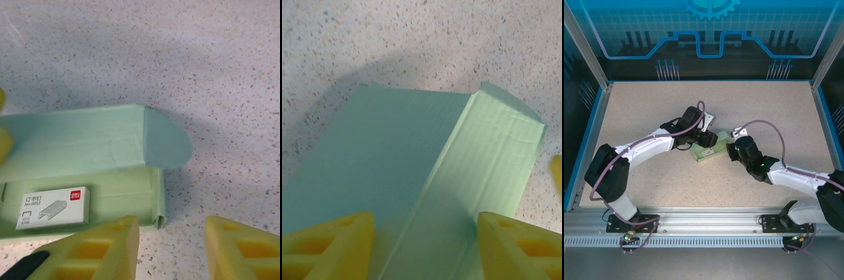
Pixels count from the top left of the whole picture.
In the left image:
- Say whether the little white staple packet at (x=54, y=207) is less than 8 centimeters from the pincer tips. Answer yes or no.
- no
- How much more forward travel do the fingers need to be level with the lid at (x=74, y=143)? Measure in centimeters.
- 2.3 centimeters
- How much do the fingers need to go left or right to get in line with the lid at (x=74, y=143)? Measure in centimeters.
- 4.4 centimeters left
